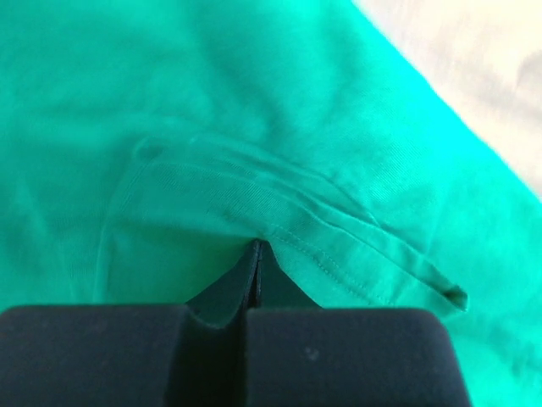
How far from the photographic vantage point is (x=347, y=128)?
14.6 cm

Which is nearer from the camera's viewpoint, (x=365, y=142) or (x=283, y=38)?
(x=283, y=38)

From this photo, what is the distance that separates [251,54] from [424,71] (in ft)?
0.282

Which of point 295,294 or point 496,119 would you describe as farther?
point 496,119

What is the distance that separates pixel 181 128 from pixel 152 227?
41 millimetres

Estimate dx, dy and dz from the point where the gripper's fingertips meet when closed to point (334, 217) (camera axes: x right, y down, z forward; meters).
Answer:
(0.035, -0.014, 0.003)

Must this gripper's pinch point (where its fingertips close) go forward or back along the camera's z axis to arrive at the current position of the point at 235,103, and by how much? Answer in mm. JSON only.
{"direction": "back", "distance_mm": 18}

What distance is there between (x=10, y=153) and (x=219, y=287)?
0.089 m

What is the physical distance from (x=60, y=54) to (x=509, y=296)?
25.3cm

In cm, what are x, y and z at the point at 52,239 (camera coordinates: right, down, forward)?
(-8.3, 1.2, 12.3)

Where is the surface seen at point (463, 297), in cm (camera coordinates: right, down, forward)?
(10.9, 5.1, 18.8)

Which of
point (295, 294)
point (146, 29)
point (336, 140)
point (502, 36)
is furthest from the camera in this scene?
point (502, 36)

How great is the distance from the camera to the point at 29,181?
11.7cm

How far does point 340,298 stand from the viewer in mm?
163

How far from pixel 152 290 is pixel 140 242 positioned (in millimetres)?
21

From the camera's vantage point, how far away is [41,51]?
108mm

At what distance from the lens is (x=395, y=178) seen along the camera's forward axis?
160 millimetres

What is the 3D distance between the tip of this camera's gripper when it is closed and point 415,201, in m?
0.083

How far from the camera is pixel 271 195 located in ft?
0.464

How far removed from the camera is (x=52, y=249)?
12.4 centimetres

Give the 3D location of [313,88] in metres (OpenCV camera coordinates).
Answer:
(0.017, -0.050, 0.138)

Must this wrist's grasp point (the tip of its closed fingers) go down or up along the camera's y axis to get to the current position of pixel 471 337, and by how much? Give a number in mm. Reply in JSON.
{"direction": "down", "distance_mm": 59}

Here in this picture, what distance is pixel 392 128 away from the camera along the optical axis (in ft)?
0.507

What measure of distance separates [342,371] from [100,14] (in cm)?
13.0

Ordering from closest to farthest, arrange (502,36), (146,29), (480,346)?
(146,29)
(502,36)
(480,346)

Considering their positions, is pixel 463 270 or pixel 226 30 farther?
pixel 463 270

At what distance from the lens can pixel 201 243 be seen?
0.138 meters
